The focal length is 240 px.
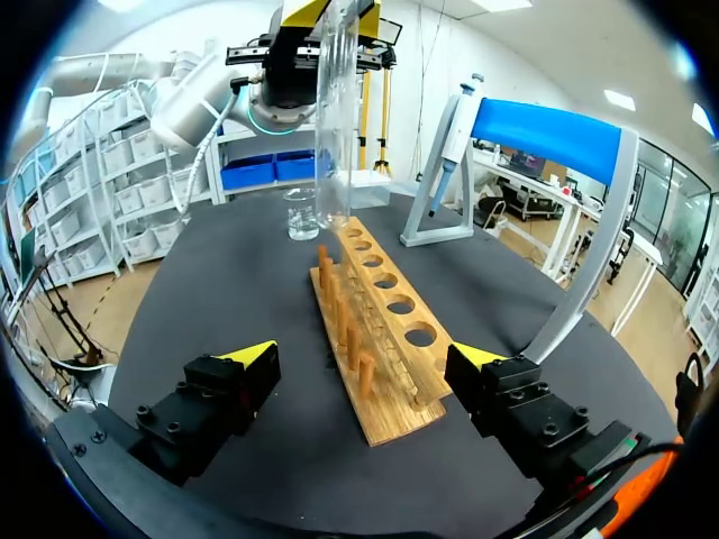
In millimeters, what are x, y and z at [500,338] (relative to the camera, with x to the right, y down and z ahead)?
(163, 92, 241)

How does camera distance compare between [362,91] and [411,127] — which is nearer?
[362,91]

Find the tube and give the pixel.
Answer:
(335,112)

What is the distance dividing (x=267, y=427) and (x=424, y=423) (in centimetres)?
13.2

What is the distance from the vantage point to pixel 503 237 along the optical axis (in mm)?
2217

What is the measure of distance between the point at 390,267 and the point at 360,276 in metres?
0.029

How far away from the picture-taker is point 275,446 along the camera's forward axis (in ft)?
0.463

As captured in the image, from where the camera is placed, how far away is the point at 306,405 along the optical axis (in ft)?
0.585

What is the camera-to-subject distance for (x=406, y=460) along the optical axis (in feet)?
0.448

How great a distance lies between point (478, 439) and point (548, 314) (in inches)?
8.79

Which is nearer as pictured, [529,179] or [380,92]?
[529,179]

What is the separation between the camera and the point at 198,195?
4.822 feet

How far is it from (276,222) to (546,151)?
502mm

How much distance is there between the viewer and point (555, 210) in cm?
272.6

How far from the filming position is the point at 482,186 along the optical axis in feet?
9.369

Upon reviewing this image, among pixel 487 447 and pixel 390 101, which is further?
pixel 390 101

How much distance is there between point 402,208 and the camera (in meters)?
0.571

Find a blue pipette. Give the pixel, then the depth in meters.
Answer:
(449, 135), 0.274 meters

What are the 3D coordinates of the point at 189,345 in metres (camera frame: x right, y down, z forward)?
(-0.210, 0.100, 0.214)

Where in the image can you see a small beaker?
(301, 215)
